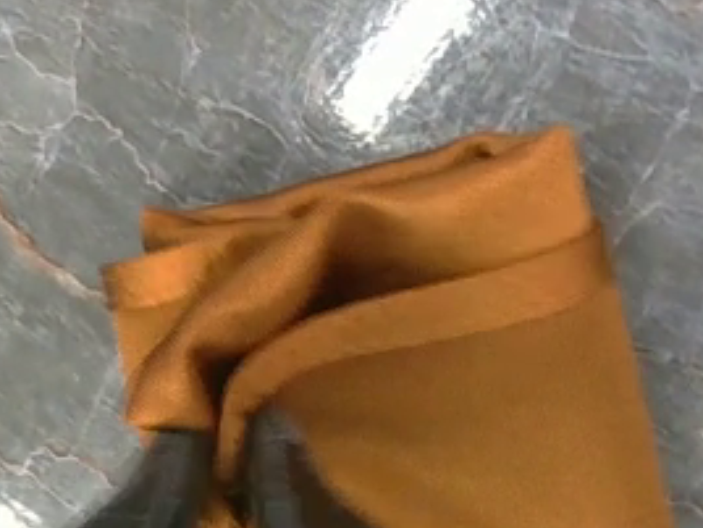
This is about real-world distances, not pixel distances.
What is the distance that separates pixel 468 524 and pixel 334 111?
0.070 meters

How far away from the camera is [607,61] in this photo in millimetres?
162

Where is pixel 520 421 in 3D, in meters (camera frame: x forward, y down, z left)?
(0.152, 0.023, -0.024)

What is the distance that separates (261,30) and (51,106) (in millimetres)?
44

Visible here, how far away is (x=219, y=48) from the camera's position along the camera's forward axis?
17.8 centimetres

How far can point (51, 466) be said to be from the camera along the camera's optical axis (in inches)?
7.83

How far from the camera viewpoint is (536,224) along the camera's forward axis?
0.147m

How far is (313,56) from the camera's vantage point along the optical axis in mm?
174

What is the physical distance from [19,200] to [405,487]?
9.3cm

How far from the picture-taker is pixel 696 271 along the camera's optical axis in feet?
0.533

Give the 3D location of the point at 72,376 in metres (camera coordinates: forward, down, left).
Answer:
(0.195, 0.022, 0.054)

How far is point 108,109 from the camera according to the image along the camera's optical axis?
0.185m

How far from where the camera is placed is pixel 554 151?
0.150m

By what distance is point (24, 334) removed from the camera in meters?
0.197

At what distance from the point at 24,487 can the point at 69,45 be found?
3.47 inches

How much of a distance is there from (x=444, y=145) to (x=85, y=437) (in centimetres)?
8.9

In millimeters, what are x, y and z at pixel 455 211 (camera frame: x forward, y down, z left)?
(149, -7, -14)
